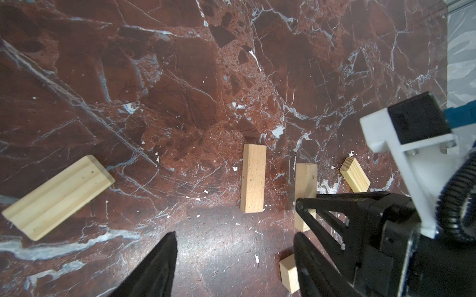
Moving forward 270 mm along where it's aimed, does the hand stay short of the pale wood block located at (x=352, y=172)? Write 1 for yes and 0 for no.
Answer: 0
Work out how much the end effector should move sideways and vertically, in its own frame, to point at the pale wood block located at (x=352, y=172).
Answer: To center the pale wood block located at (x=352, y=172) on the tool axis, the gripper moves 19.0 cm to the right and 6.7 cm down.
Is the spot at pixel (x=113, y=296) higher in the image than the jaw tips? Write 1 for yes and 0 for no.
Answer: 0.
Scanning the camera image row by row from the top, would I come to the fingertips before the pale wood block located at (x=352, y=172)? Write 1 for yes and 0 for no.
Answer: 0.
